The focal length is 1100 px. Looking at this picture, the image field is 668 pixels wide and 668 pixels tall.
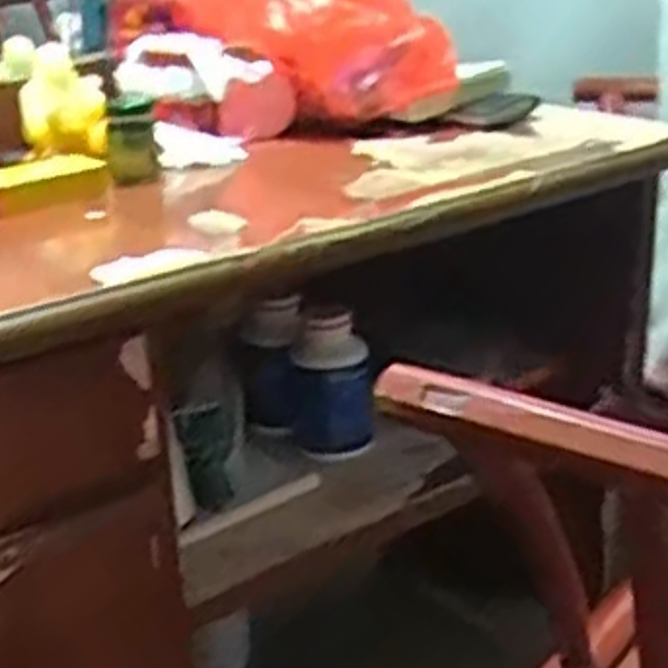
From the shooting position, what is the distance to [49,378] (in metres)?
0.68

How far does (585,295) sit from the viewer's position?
3.458ft

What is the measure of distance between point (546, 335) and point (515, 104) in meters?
0.23

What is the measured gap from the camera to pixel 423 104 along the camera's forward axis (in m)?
0.99

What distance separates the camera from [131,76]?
99.5 cm

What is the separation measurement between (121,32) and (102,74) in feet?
0.19

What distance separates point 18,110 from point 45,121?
1.94 inches

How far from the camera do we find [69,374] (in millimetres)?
683

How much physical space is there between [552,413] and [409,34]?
0.53 metres

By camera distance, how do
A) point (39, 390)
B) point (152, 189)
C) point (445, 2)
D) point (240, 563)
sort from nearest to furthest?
1. point (39, 390)
2. point (152, 189)
3. point (240, 563)
4. point (445, 2)

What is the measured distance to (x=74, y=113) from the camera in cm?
95.5

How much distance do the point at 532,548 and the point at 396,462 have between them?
180 mm

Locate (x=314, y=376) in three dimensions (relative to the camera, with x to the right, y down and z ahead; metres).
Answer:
(-0.018, 0.039, 1.006)

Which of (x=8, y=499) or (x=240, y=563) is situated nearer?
(x=8, y=499)

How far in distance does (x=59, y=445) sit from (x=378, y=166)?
382mm

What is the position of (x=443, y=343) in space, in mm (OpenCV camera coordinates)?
(112, 10, 1131)

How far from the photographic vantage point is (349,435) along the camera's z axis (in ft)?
3.25

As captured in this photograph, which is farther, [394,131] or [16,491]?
[394,131]

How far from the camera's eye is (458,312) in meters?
1.11

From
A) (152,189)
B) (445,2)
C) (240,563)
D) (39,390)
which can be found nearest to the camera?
(39,390)

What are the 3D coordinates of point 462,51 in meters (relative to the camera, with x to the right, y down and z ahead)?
(0.197, -0.433, 1.714)

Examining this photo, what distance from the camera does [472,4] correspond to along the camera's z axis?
5.394 ft

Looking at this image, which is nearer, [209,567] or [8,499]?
[8,499]
